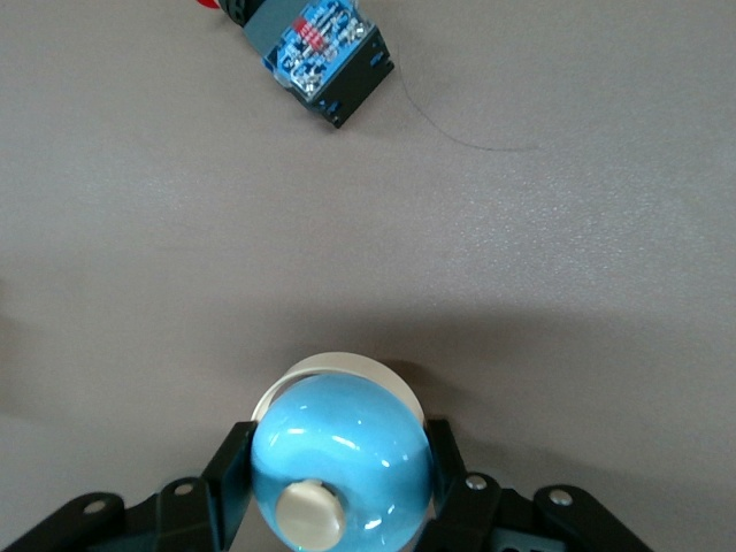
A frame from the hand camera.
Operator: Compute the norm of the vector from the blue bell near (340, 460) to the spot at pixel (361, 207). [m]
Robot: ~0.091 metres
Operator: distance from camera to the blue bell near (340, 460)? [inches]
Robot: ~4.7 inches
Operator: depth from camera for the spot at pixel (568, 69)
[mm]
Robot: ~149 millimetres
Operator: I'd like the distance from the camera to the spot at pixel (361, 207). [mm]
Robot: ~169 millimetres
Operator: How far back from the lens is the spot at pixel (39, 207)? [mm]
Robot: ~215 millimetres
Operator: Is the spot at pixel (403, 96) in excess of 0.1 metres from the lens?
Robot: yes
